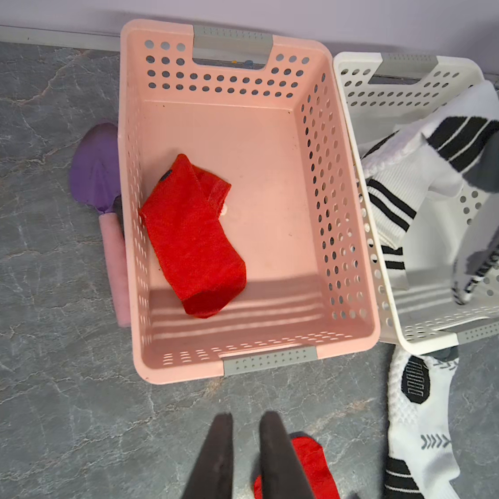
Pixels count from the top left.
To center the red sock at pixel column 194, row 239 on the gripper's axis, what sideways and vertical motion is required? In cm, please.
To line the gripper up with the red sock at pixel column 194, row 239 in its own frame, it should move 4.5 cm left and 2.8 cm down.

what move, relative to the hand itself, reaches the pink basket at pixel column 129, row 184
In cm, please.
9.2 cm left, 3.0 cm up and 18.7 cm forward, relative to the hand.

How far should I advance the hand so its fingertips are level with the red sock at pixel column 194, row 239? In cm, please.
Around 21.3 cm to go.

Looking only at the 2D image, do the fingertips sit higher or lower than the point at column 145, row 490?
In the 2D image, the fingertips appear higher than the point at column 145, row 490.

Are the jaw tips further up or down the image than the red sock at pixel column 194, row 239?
In the image, the jaw tips appear further down.

